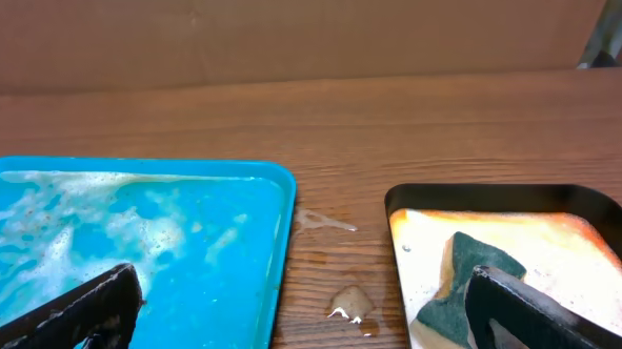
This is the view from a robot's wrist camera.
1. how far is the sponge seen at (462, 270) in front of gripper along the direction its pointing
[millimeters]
123 mm
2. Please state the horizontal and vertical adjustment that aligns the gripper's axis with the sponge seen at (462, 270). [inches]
right by 4.7 in, then down by 4.3 in
